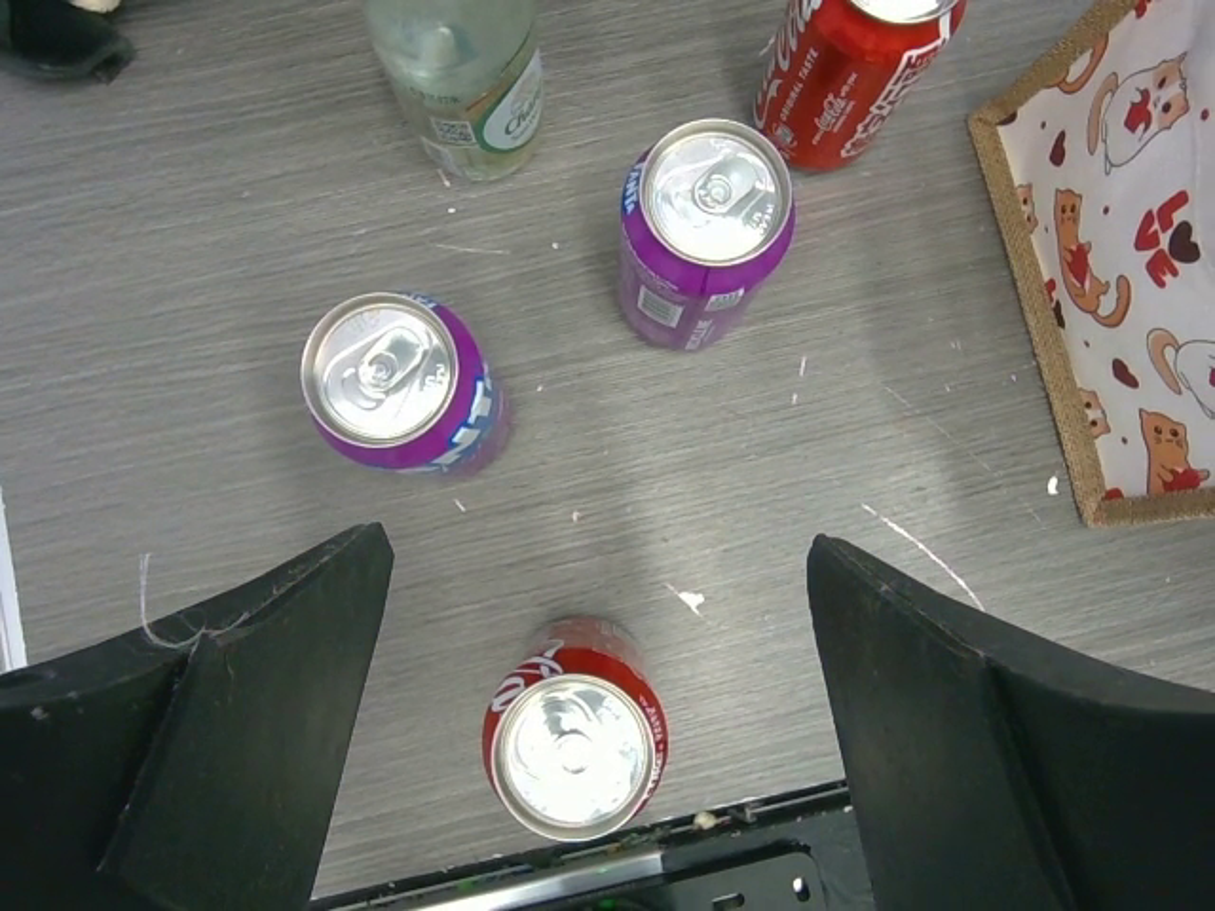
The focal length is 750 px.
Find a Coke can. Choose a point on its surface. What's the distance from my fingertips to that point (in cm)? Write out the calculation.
Where the fingertips would meet: at (596, 543), depth ≈ 14.9 cm
Coke can: at (576, 722), depth ≈ 24.5 cm
Ahead = object depth - fingertip depth = 24.5 - 14.9 = 9.6 cm
Right of the fingertips ≈ -0.8 cm
Down from the fingertips ≈ 7.0 cm
Straight-line distance = sqrt(ahead^2 + right^2 + down^2) = sqrt(9.6^2 + (-0.8)^2 + 7.0^2) = 11.9 cm
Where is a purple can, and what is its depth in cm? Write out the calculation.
Location: (707, 204)
Opposite edges: (622, 233), (789, 237)
Span in pixels = sqrt((789 - 622)^2 + (237 - 233)^2) = 167 px
True span ≈ 6.0 cm
Depth = focal length * true span / span in pixels = 750 * 6.0 / 167 = 26.9 cm
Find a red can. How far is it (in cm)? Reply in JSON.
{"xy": [845, 61], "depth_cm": 29.1}
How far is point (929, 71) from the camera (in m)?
0.387
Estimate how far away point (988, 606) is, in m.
0.363
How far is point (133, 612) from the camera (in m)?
0.359
